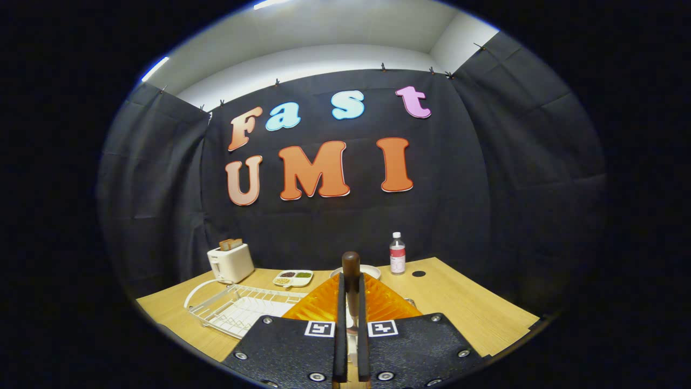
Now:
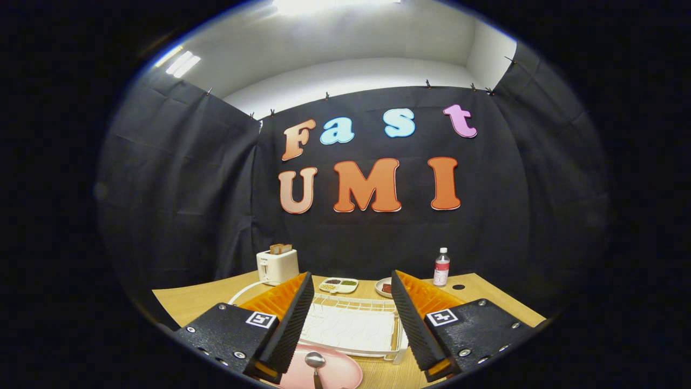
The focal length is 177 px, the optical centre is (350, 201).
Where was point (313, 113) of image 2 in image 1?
[261, 101]
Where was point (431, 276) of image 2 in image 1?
[387, 263]
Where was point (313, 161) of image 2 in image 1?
[258, 149]
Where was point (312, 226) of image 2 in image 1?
[261, 217]
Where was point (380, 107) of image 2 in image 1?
[329, 90]
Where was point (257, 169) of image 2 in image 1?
[205, 163]
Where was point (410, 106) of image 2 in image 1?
[360, 88]
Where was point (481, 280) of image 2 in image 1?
[443, 265]
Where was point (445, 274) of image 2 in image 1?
[402, 260]
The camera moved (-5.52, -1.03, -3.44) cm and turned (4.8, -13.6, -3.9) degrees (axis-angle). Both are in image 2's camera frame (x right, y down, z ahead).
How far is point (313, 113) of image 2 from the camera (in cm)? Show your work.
Same point in image 1: (261, 101)
Lens distortion: too large to triangulate
Depth by eye ≈ 110.0 cm
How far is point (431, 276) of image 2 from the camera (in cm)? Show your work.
Same point in image 1: (387, 263)
Lens distortion: too large to triangulate
Depth by eye ≈ 71.1 cm
